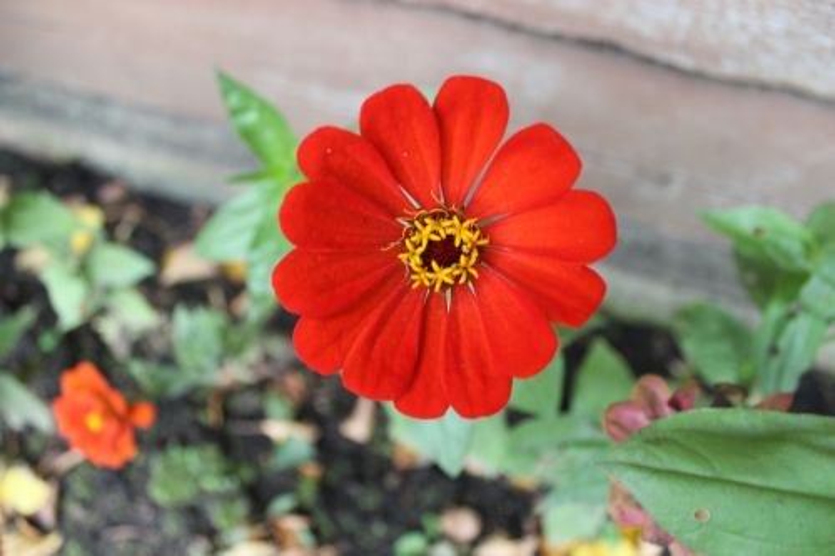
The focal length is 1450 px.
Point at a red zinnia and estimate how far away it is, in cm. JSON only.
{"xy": [440, 251], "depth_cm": 32.4}
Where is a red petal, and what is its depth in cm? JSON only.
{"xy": [473, 361], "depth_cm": 31.7}
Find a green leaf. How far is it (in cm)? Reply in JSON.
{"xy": [765, 236], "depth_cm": 37.5}
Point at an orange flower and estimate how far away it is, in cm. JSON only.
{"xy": [99, 416], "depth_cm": 43.2}
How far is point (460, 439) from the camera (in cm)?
37.0
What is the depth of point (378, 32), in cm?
41.9
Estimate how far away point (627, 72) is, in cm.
40.2
